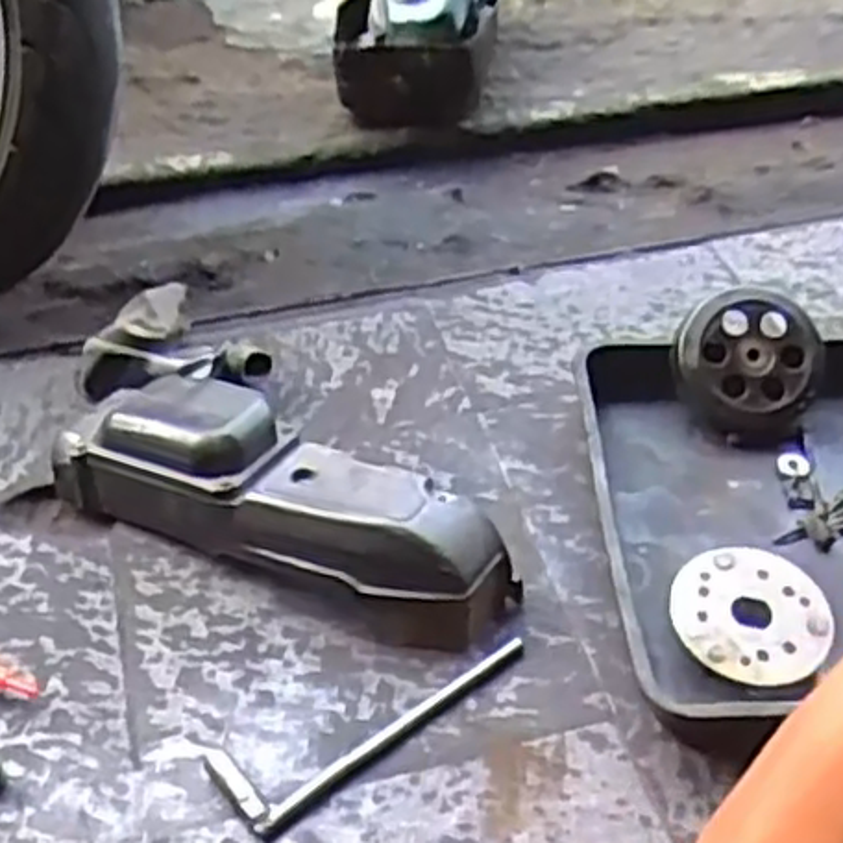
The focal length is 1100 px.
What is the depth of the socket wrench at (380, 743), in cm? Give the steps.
Opposite edges: (205, 768), (523, 653)
Actual size parallel to the image plane ≈ 21.6 cm
Size in the image = √((523 − 205)² + (768 − 653)²) = 338 px
Depth = focal length × actual size / size in the image = 1100 × 21.6 / 338 = 70.3 cm
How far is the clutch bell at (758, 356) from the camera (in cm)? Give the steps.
Opposite edges: (751, 287), (751, 443)
Actual size parallel to the image plane ≈ 12.6 cm
Size in the image = 443 − 287 = 156 px
Depth = focal length × actual size / size in the image = 1100 × 12.6 / 156 = 88.8 cm
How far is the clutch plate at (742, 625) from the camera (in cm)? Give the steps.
Opposite edges: (669, 618), (834, 618)
Actual size parallel to the image plane ≈ 11.2 cm
Size in the image = 834 − 669 = 165 px
Depth = focal length × actual size / size in the image = 1100 × 11.2 / 165 = 74.7 cm
